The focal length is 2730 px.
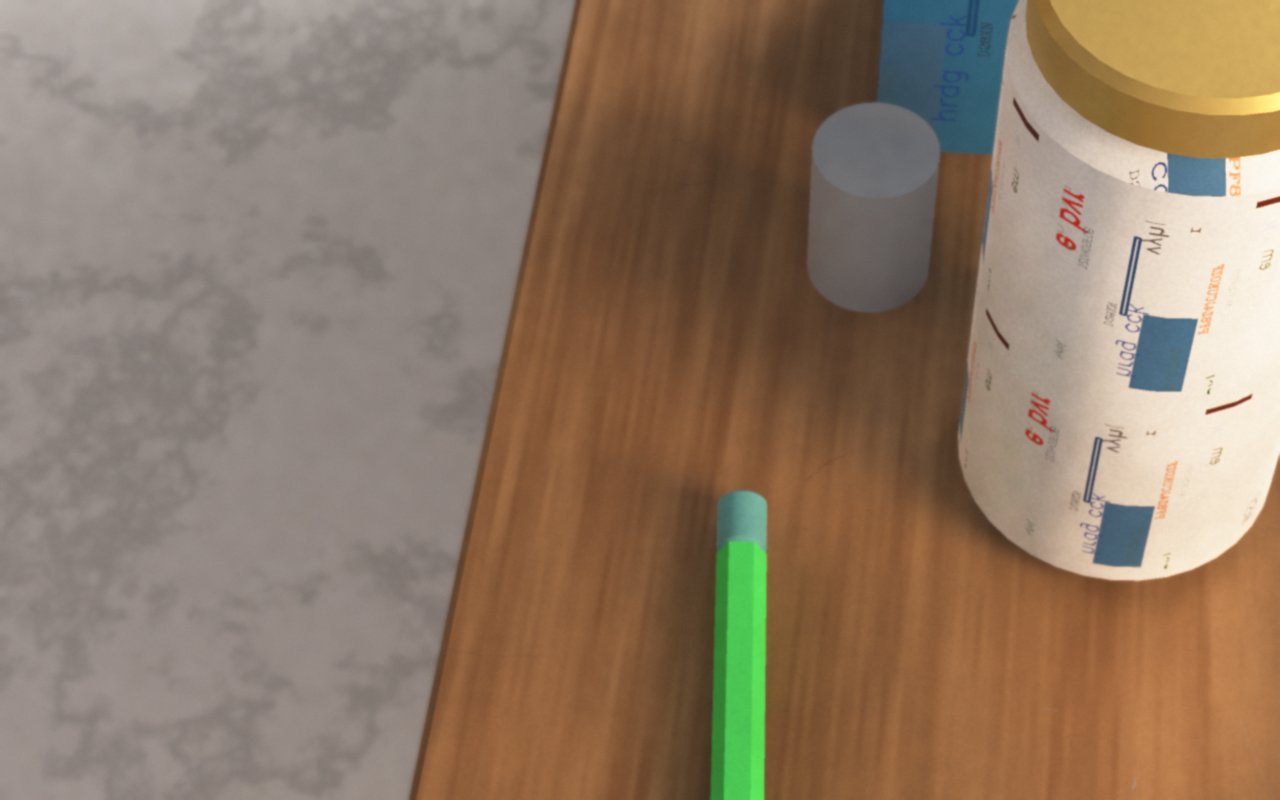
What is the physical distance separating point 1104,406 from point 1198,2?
0.290 ft

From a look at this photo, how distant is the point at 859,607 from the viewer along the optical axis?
1.898 ft

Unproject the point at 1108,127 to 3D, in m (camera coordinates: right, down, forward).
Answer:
(0.081, -0.047, 0.474)

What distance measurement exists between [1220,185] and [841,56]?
211 millimetres

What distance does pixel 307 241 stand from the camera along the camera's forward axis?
71.61 inches

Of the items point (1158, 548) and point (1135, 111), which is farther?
point (1158, 548)

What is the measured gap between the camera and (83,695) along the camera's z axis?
5.299 ft

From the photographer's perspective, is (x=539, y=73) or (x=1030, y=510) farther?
(x=539, y=73)

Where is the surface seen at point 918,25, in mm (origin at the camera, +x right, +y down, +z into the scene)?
(63, -85, 620)

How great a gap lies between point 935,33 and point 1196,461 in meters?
0.13

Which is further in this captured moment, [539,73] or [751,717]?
[539,73]

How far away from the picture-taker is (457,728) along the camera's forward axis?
0.56 m

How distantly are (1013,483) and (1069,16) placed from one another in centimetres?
12.4

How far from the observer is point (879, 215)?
0.60 m

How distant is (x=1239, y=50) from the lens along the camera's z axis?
0.47 meters

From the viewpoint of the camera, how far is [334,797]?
1.57m

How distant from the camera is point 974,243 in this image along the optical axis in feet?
2.09
